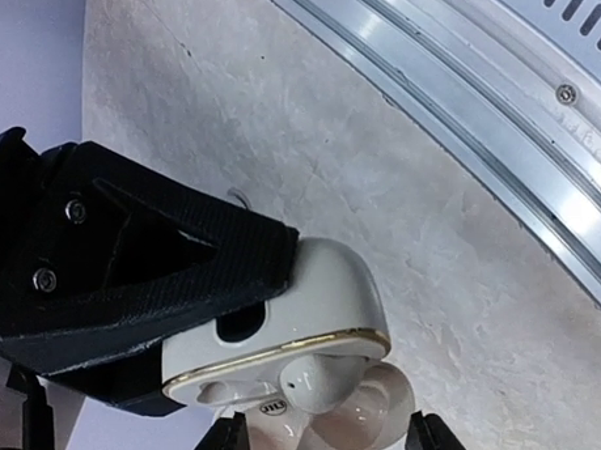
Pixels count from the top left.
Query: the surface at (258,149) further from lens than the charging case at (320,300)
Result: Yes
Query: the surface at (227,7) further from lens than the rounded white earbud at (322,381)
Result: Yes
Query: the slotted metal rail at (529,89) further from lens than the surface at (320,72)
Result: No
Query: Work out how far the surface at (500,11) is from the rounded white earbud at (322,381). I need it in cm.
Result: About 19.7 cm
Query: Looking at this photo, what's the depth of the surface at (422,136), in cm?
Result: About 26.5 cm
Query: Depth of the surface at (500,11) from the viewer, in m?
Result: About 0.197 m
